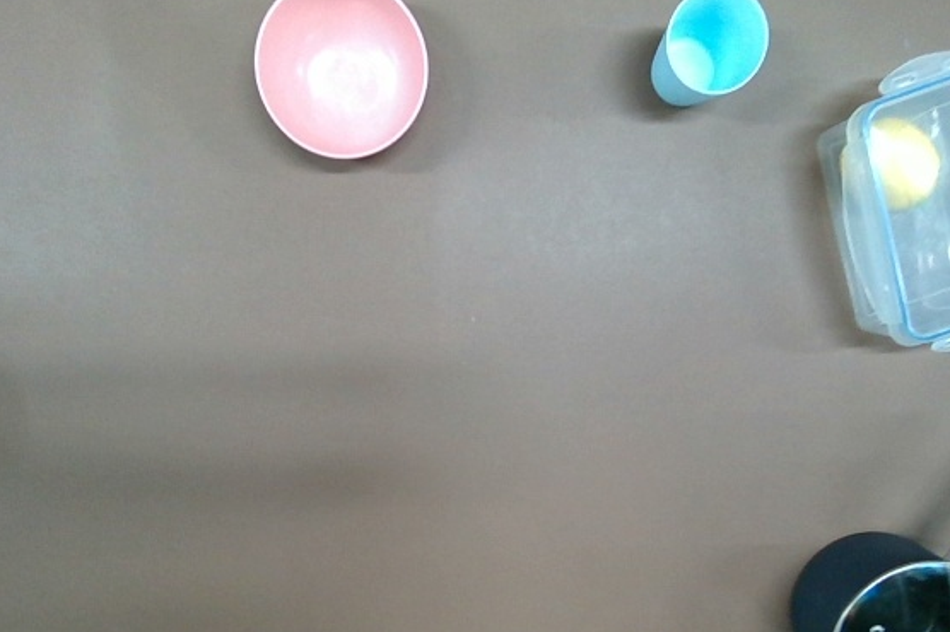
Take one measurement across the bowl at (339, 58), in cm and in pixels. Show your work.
Actual size ≈ 13.4 cm
Opposite edges: (257, 76), (428, 76)
Size in the image = 428 - 257 = 171 px
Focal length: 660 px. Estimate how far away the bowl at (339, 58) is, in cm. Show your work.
Distance from the camera = focal length × actual size / size in the image = 660 × 13.4 / 171 = 51.7 cm
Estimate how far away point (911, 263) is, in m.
0.57
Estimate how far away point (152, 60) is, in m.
0.55
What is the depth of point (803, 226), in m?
0.60
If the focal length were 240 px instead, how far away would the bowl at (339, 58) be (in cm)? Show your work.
Distance from the camera = focal length × actual size / size in the image = 240 × 13.4 / 171 = 18.8 cm
